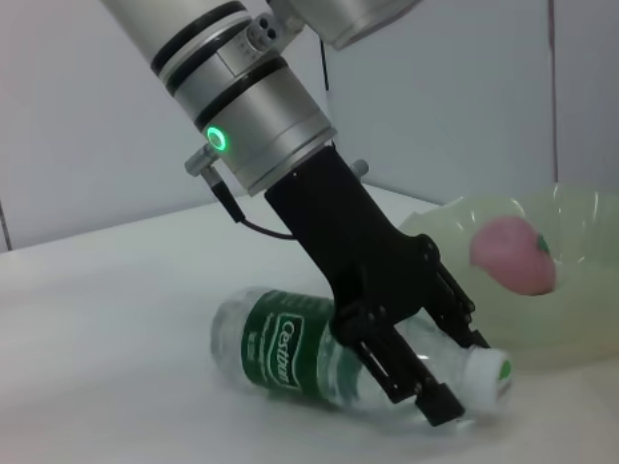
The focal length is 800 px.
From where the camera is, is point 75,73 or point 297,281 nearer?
point 297,281

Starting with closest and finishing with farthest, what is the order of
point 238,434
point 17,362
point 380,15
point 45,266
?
point 380,15, point 238,434, point 17,362, point 45,266

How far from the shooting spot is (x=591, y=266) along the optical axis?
62.0cm

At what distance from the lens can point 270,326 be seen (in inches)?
18.28

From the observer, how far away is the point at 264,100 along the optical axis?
1.278ft

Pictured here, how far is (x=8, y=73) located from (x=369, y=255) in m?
0.595

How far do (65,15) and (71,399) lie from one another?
0.484 meters

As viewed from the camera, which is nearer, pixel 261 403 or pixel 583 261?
pixel 261 403

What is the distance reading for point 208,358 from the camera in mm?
556

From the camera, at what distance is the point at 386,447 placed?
1.388 feet

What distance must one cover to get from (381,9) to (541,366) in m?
0.245

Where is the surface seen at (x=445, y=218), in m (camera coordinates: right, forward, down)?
(0.107, 0.628, -0.010)

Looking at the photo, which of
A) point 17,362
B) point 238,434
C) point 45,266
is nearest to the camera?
point 238,434

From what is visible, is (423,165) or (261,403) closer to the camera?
(261,403)

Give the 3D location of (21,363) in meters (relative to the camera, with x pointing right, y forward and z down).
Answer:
(-0.204, 0.585, 0.094)

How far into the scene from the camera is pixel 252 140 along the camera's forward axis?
391 millimetres

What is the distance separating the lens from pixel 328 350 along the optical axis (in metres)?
0.443

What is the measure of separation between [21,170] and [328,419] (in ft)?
1.818

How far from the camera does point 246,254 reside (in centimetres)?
76.9

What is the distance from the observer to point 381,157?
3.067 ft

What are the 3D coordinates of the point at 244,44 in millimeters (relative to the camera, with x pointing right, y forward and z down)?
(-31, 389, -90)

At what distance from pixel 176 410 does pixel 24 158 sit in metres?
0.482

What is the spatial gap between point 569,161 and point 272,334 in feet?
1.101
